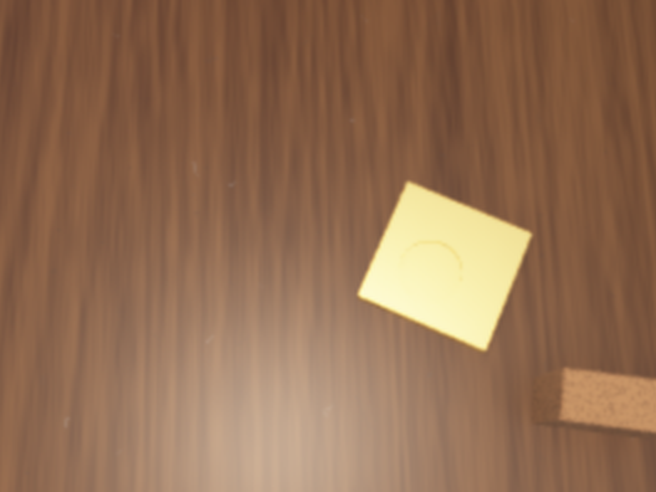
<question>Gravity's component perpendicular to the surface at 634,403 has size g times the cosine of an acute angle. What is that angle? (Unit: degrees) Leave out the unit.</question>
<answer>0</answer>
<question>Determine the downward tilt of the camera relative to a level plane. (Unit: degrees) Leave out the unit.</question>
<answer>79</answer>
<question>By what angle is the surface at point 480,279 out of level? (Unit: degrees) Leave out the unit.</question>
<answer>0</answer>
